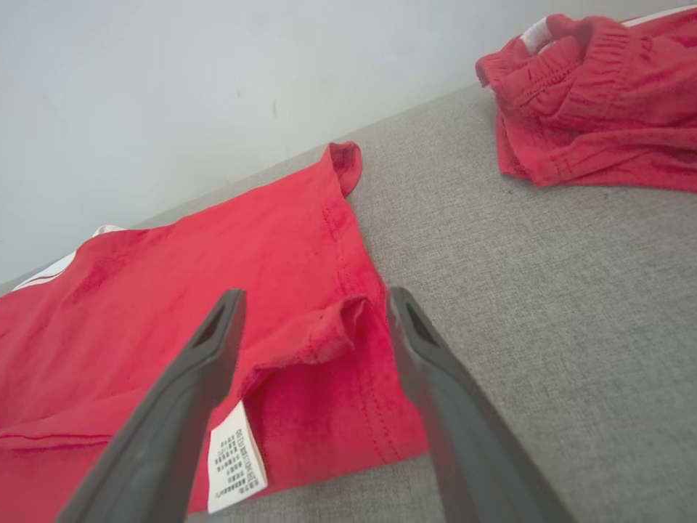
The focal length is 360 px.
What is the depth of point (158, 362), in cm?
18.6
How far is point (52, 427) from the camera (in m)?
0.174
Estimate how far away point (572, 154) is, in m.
0.154
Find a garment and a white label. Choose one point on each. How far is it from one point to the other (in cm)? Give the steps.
Garment: at (648, 104), depth ≈ 13.4 cm
White label: at (235, 463), depth ≈ 12.8 cm
Difference across the image ≈ 20.8 cm
Depth difference = 13.4 − 12.8 = 0.6 cm
Straight-line distance = √(difference across the image² + depth difference²) = √(20.8² + 0.6²) = 20.8 cm
